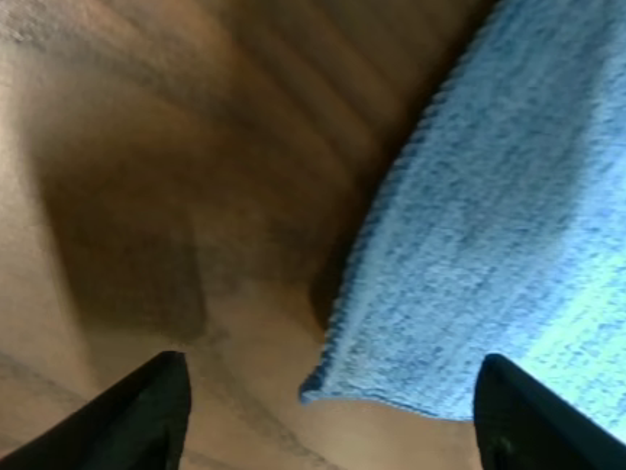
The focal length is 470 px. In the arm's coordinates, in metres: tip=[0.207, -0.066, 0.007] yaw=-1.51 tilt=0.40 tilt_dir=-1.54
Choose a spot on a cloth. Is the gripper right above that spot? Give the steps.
Cloth: pixel (574, 238)
Spot straight below the gripper: (287, 310)
Offset right in the image ≈ 0.085 m
Offset up in the image ≈ 0.006 m
Image right, in the arm's axes = (cos(yaw), sin(yaw)) = (cos(-1.51), sin(-1.51)) = (0.061, -0.998)
Image up, in the arm's axes = (-sin(yaw), cos(yaw)) = (0.998, 0.061)
Move = offset right * image right + offset up * image up = 0.085 * (0.061, -0.998) + 0.006 * (0.998, 0.061) = (0.011, -0.084) m
New position = tip + move = (0.207, -0.066) + (0.011, -0.084) = (0.218, -0.150) m
Distance to move = sqrt(0.011^2 + (-0.084)^2) = 0.085 m
Lined up (within 0.02 m)? 0.085 >= 0.02, so no
